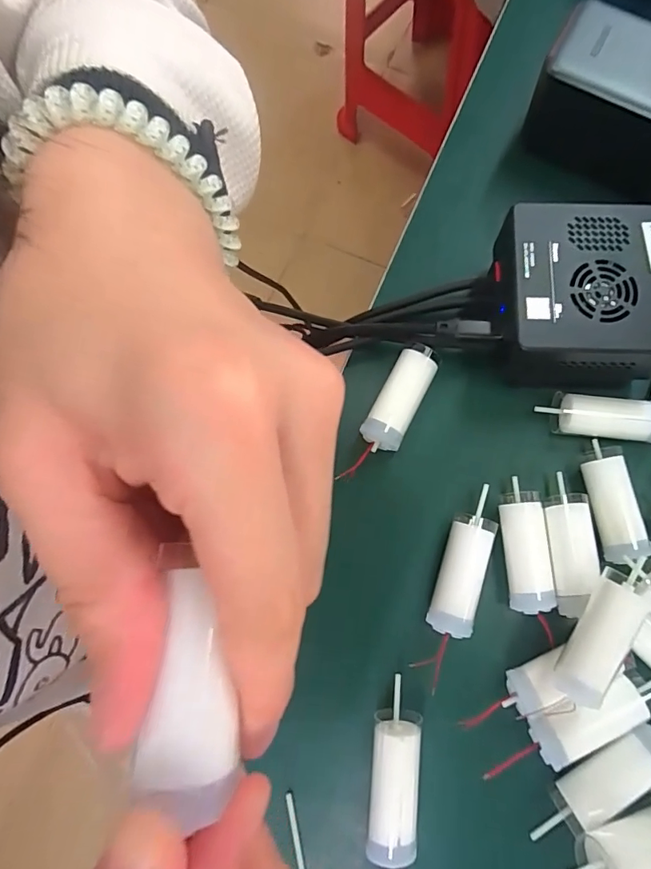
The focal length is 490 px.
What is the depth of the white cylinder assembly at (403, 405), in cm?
24.5
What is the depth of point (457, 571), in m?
0.22
